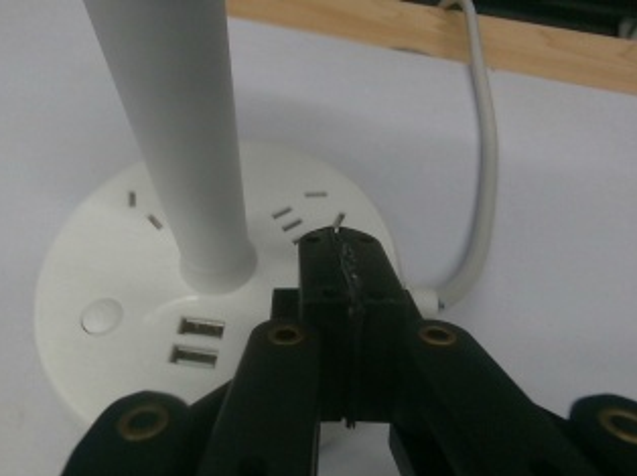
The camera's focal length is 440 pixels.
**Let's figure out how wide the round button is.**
1.1 cm

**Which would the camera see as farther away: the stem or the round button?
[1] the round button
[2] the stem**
[1] the round button

